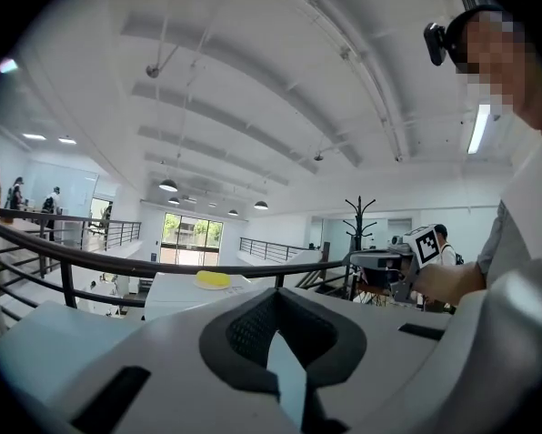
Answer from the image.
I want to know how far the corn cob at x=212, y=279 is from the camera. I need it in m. about 0.510 m
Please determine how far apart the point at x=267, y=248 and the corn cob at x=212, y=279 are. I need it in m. about 5.679 m
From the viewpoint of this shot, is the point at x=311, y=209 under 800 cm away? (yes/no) yes
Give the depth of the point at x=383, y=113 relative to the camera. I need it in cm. about 159.1 cm
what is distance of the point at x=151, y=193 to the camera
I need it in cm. about 555.2 cm
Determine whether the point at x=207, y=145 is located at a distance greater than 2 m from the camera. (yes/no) yes
